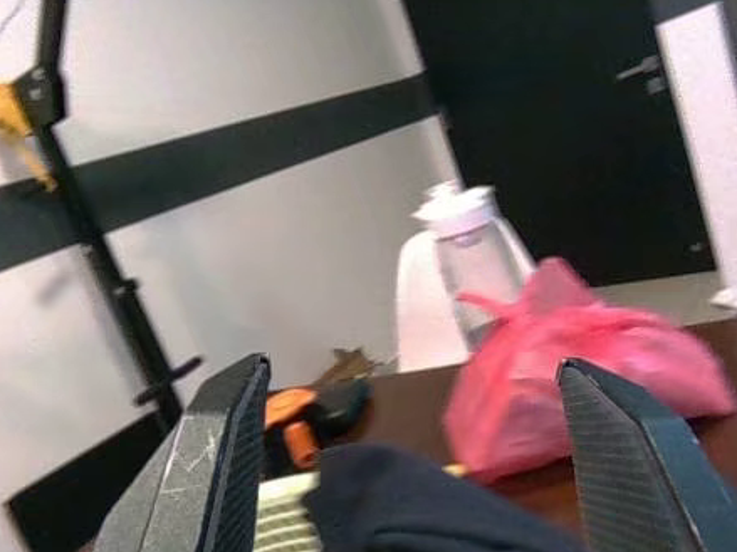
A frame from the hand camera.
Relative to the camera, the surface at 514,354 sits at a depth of 50.3 cm.
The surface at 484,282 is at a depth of 62.2 cm.
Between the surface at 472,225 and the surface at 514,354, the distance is 17.7 cm.
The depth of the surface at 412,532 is 28.5 cm.
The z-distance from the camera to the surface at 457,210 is 65.9 cm.
